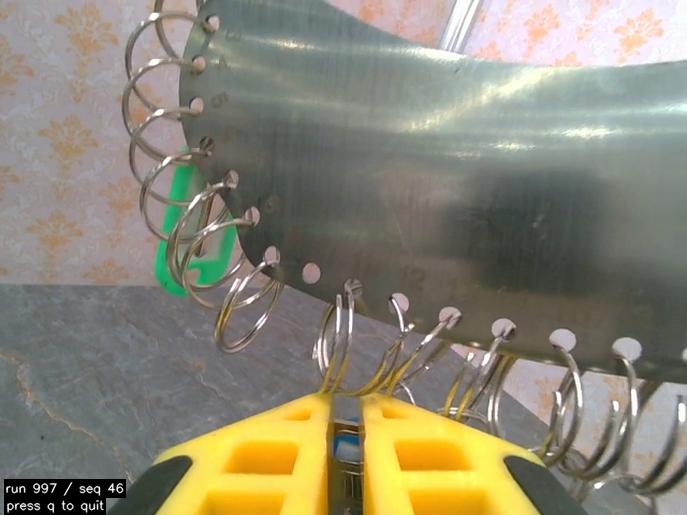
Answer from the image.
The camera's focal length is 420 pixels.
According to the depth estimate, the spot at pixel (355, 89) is 7.9 centimetres from the camera.
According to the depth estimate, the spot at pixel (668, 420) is 50.5 centimetres from the camera.
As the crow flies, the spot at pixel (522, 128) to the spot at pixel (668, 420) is 60.6 centimetres.
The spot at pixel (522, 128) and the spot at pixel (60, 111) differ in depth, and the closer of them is the spot at pixel (522, 128).
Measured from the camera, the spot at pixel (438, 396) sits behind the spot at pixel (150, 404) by 18.3 centimetres.
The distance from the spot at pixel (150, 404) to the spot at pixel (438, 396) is 35.6 centimetres.
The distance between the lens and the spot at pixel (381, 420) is 7.5 centimetres.
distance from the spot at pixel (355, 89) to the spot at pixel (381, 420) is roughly 6.1 centimetres
